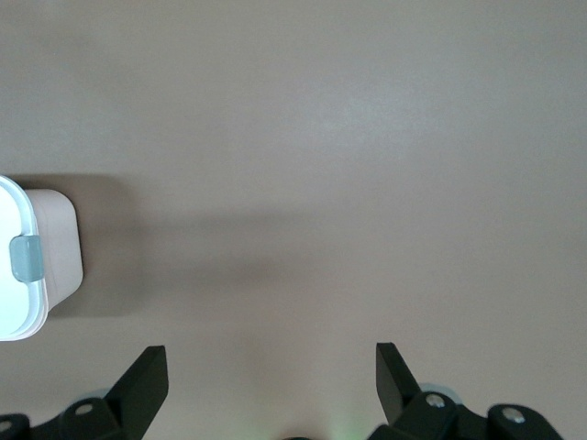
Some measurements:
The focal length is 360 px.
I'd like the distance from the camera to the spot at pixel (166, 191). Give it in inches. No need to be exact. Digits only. 24
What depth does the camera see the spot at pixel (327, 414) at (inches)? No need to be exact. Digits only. 27
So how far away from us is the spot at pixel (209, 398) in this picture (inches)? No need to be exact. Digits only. 27
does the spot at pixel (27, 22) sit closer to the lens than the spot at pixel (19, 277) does No
